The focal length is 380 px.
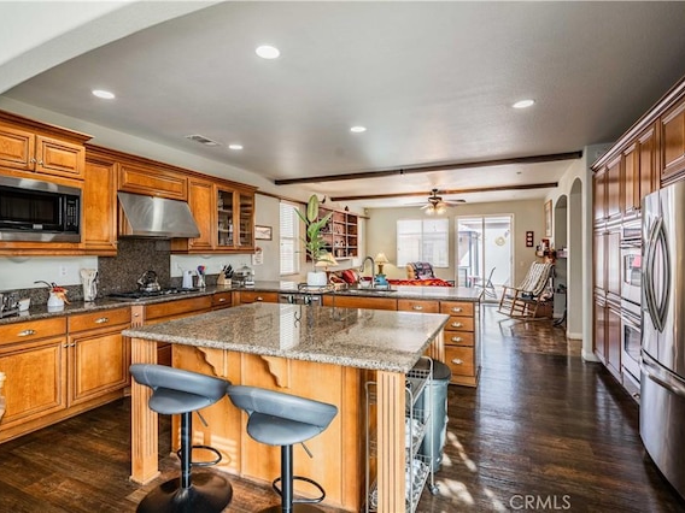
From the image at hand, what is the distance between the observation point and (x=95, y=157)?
11.3ft

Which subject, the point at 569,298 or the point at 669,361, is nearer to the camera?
the point at 669,361

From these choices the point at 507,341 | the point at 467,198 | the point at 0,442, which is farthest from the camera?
the point at 467,198

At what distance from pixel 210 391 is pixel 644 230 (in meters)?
2.84

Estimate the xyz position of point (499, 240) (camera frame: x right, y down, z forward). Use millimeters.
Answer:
(3955, -410, 9583)

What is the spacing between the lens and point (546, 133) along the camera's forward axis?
13.2 feet

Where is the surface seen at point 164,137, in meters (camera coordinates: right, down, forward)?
(-1.97, -1.32, 4.21)

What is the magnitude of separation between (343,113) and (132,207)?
2245 millimetres

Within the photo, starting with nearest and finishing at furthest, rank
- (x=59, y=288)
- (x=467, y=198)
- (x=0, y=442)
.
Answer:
(x=0, y=442), (x=59, y=288), (x=467, y=198)

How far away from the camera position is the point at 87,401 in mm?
3151

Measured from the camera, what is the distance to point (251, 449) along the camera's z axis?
2227 millimetres

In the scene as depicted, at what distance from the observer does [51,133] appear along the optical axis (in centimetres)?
297

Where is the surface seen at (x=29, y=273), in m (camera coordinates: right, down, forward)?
(-2.67, 0.15, 3.24)

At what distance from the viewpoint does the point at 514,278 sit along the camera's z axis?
370 inches

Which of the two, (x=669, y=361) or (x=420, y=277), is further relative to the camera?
(x=420, y=277)

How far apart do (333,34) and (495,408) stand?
306cm

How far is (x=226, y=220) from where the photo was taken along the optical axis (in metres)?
5.11

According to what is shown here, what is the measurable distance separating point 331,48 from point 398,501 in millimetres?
2428

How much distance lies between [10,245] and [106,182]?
1.02m

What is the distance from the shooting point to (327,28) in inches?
83.1

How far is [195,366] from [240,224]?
10.7ft

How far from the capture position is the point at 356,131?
3.97m

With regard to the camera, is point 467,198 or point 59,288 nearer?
point 59,288
